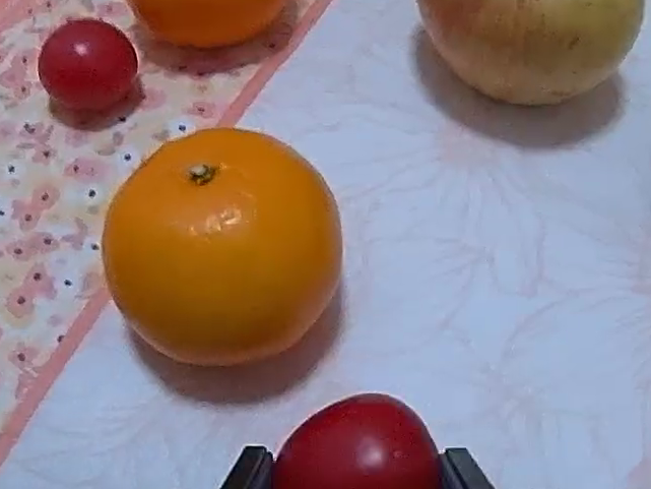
I need to know which is nearer the camera, the red oval fruit seen at x=353, y=471 or the big orange seen at x=224, y=228.
the red oval fruit
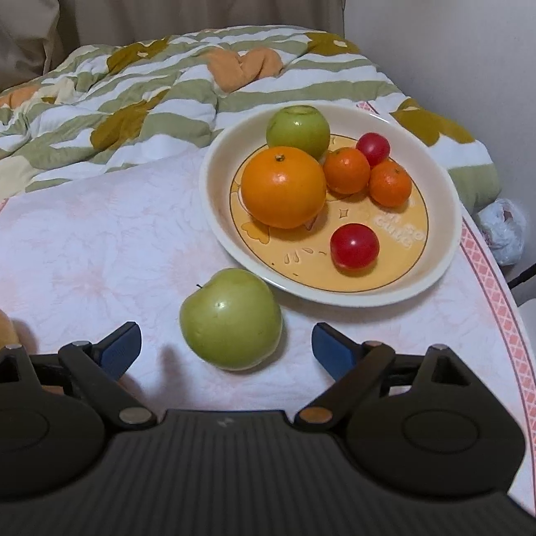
I need to know which is nearer the camera, the mandarin seen at x=283, y=183 or the green apple seen at x=230, y=323.
the green apple
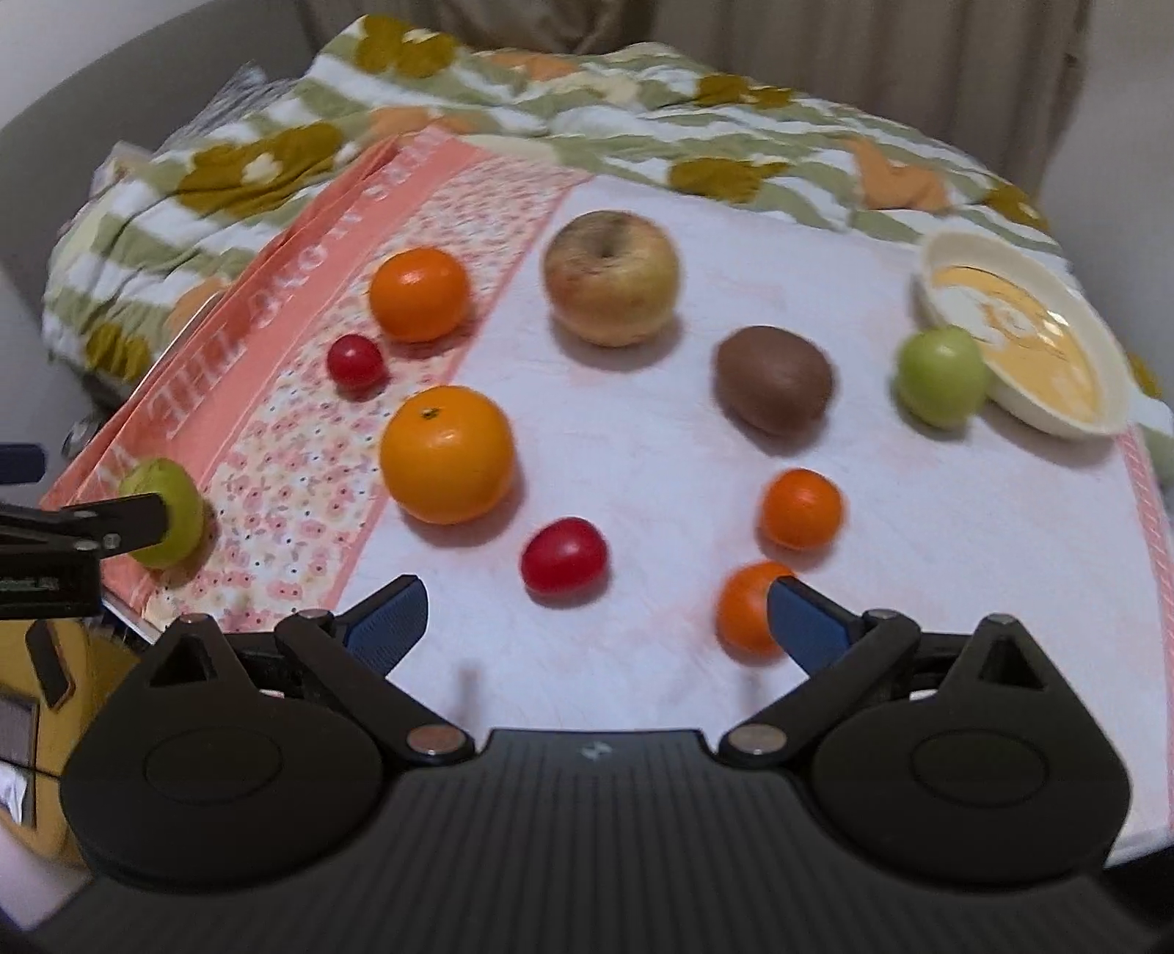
I need to know which is nearer the camera, the kiwi seen at x=772, y=376 or the big orange seen at x=446, y=448.
the big orange
